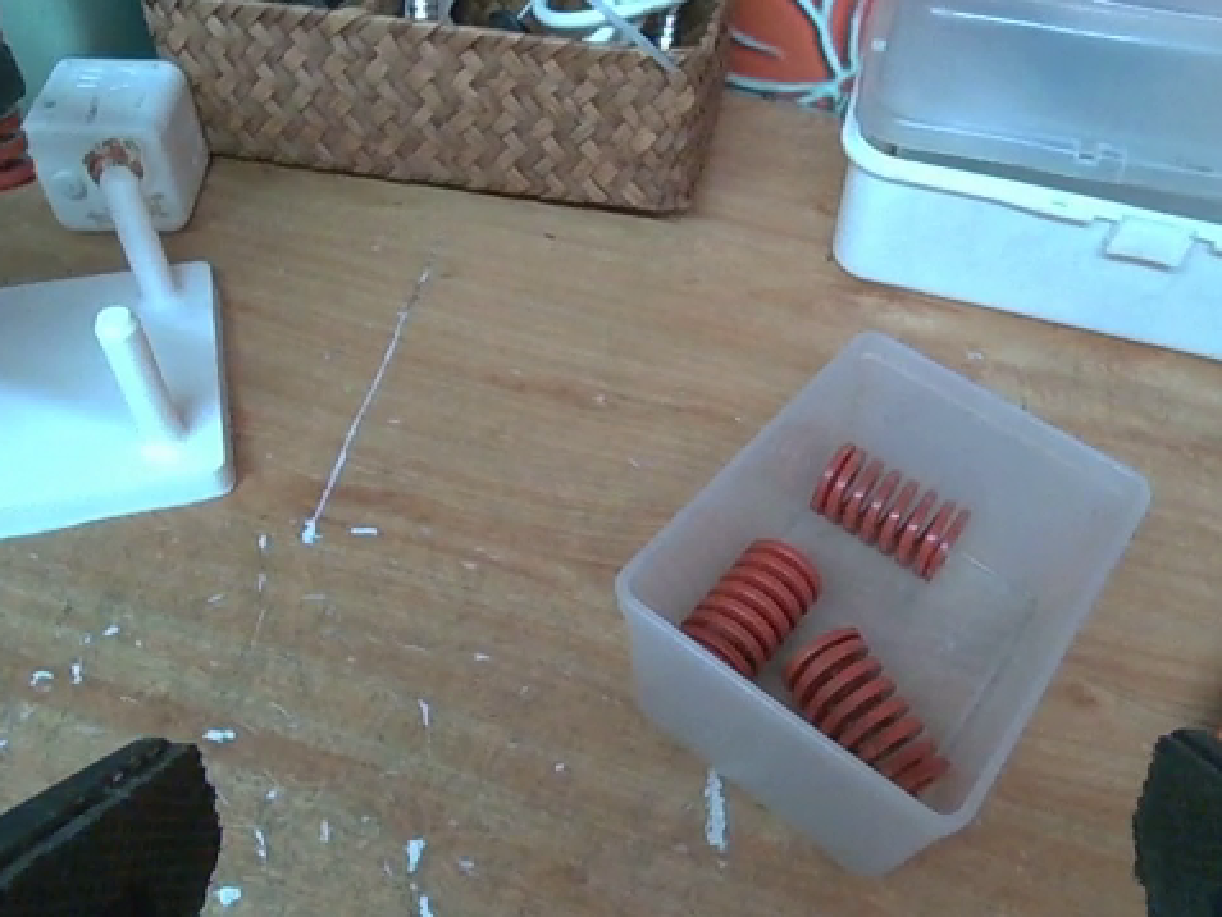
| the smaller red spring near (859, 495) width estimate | 2.7 cm |
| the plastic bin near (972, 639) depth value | 35.2 cm |
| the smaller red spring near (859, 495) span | 5.2 cm |
